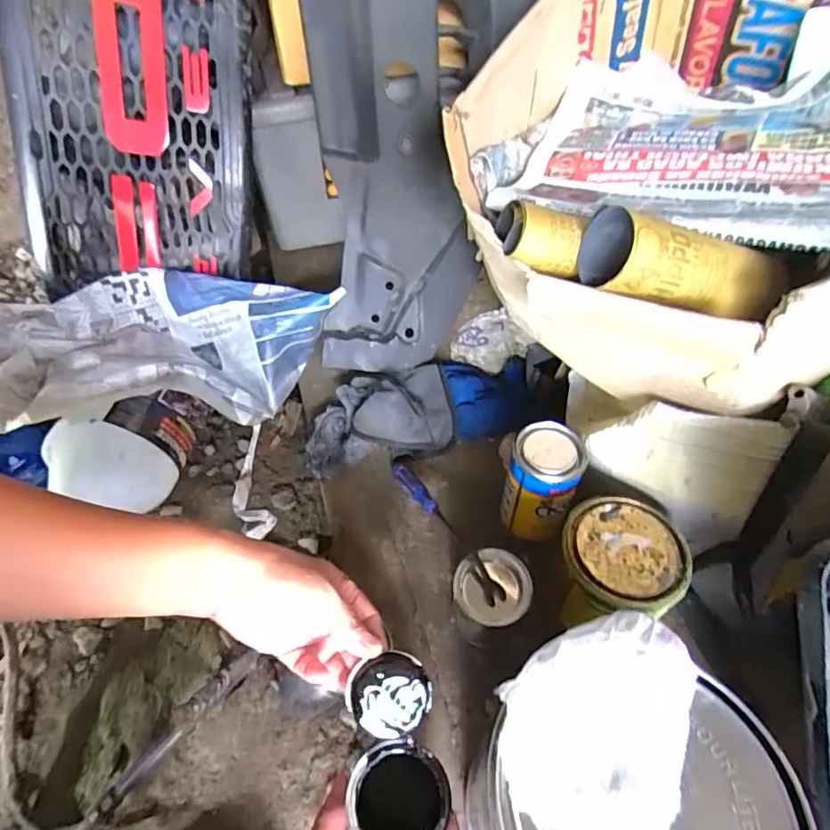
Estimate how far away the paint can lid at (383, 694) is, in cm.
38.0
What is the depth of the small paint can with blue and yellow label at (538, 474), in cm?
55.4
